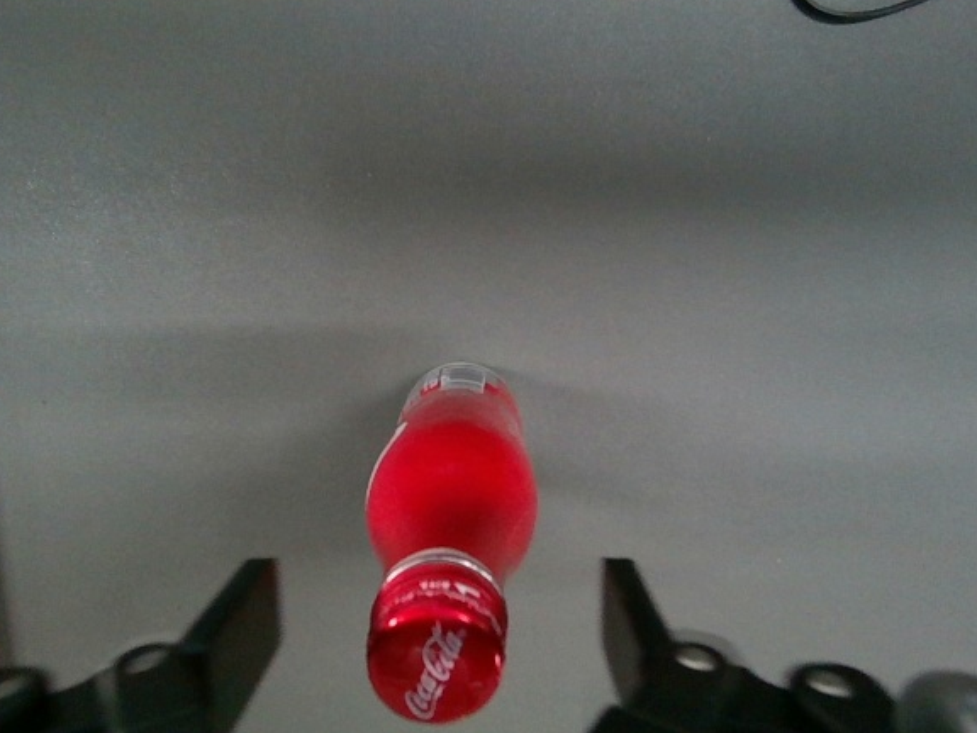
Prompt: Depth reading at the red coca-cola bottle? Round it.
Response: 15 centimetres.

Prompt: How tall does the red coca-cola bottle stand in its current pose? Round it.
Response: 19 centimetres.

